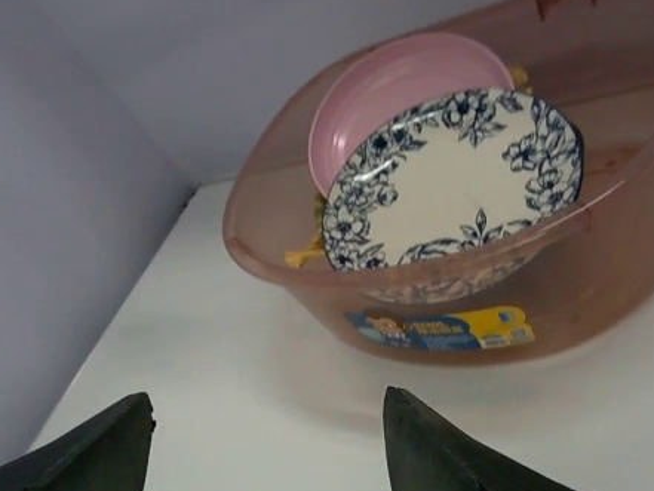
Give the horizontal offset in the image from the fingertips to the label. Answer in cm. 12.2 cm to the right
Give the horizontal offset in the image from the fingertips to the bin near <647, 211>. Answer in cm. 23.2 cm to the right
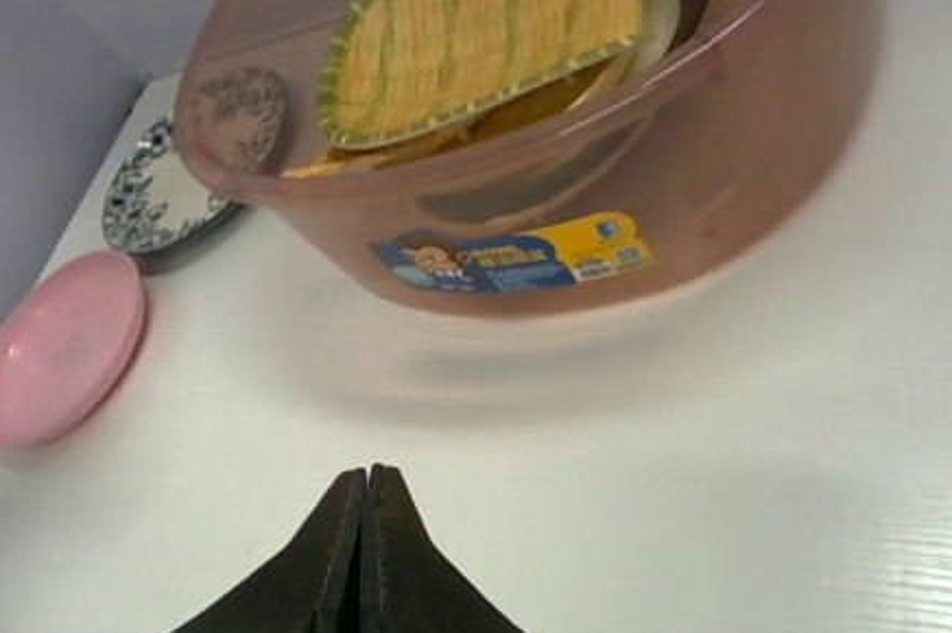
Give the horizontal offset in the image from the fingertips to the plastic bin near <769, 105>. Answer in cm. 16.5 cm to the right
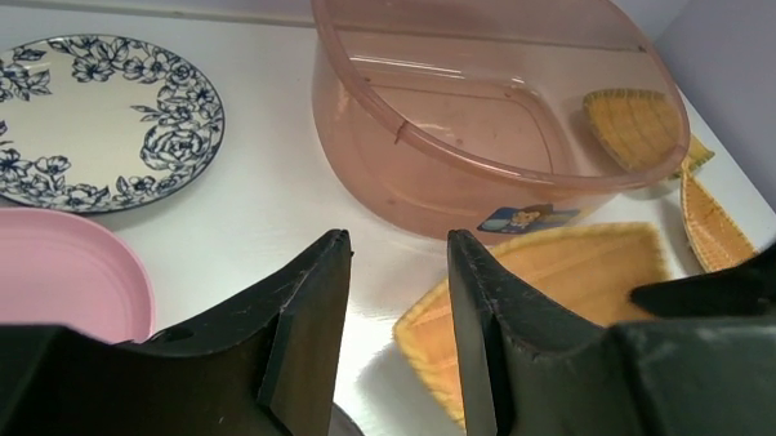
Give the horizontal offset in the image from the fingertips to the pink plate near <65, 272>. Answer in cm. 26.2 cm to the left
